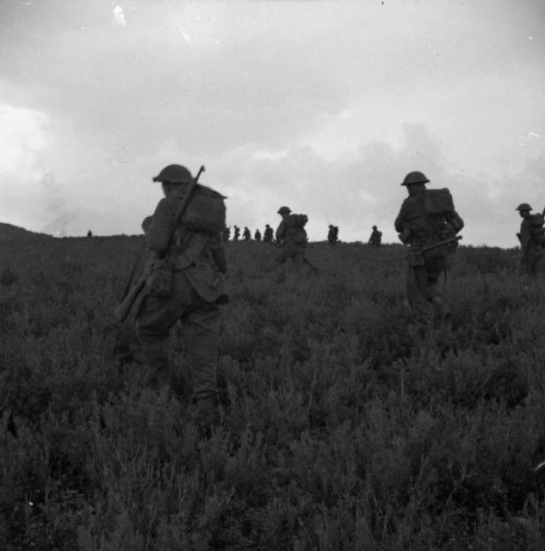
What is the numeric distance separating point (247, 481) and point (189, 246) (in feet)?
6.63

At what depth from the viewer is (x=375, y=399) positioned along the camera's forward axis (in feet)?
13.5

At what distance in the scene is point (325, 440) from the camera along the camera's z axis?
365 centimetres

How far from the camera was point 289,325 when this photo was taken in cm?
622

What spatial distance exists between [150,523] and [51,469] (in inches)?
45.2

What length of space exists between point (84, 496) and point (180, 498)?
0.77 m

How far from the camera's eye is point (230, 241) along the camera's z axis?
3145 centimetres

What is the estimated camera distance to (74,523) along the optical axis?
2.69 m

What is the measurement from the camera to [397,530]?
246 cm

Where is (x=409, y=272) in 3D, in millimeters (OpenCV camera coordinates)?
(1972, -43, 7336)

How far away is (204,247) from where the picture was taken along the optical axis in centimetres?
438

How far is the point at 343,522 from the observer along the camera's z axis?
2.48 m

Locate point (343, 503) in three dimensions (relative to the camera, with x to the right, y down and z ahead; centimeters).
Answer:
(36, 117, 261)

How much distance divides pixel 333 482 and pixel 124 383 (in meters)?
2.41

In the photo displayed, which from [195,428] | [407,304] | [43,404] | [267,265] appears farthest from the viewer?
[267,265]

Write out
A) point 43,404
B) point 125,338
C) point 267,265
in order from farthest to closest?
point 267,265 > point 125,338 > point 43,404

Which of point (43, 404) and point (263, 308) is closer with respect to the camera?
point (43, 404)

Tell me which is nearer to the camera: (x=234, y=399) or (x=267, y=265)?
(x=234, y=399)

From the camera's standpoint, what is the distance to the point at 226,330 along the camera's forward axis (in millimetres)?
6039

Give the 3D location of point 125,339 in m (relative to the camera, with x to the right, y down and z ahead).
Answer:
(-1.70, 0.74, 5.87)

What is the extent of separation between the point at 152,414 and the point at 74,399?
0.94 meters

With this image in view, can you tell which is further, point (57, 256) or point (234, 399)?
point (57, 256)

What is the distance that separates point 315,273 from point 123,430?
1021cm
